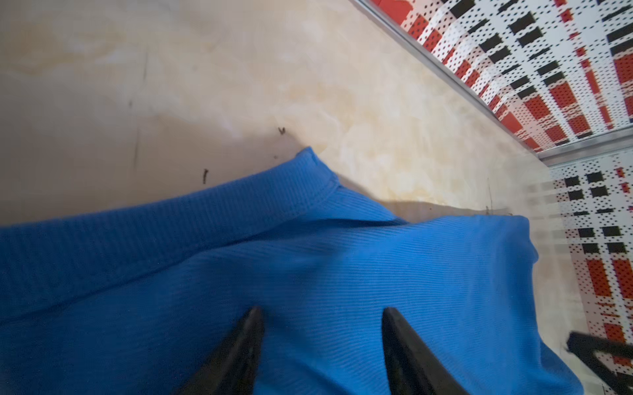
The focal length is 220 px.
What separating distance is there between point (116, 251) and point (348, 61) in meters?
0.176

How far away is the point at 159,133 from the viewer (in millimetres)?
92

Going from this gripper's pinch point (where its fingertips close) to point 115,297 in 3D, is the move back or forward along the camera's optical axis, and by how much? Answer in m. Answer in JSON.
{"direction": "back", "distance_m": 0.022}

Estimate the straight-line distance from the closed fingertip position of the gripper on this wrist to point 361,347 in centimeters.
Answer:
4.2

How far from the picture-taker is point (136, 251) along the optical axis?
2.98 inches

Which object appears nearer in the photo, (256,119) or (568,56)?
(256,119)

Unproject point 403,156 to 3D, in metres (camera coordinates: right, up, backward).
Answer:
(0.070, 0.031, -0.188)

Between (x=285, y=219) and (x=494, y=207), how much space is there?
287 millimetres

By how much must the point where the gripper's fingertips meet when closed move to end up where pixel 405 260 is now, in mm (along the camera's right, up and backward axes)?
(58, 10, -56)

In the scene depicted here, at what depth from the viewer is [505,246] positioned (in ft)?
0.815

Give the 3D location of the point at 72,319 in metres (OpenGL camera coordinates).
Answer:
(-0.074, -0.035, -0.066)

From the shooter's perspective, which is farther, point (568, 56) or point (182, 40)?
point (568, 56)

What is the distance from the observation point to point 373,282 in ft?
0.431

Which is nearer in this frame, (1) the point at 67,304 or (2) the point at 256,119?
(1) the point at 67,304

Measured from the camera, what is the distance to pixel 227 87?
0.113 m

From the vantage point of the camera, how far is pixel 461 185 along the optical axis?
23.7cm

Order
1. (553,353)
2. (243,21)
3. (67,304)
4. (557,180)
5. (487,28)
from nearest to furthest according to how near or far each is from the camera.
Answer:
(67,304) → (243,21) → (553,353) → (487,28) → (557,180)

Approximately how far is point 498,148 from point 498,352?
0.839 feet

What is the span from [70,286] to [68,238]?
13mm

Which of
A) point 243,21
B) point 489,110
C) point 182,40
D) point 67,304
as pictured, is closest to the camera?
point 67,304

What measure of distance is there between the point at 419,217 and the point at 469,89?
30.0cm

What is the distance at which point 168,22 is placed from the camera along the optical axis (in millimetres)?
103

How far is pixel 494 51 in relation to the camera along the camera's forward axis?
32.0cm

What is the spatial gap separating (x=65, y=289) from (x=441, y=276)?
0.204m

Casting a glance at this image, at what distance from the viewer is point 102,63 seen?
86mm

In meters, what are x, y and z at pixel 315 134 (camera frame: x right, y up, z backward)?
(-0.003, 0.035, -0.139)

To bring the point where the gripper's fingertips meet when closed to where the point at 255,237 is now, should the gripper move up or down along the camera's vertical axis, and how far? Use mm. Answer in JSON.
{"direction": "up", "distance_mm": 33}
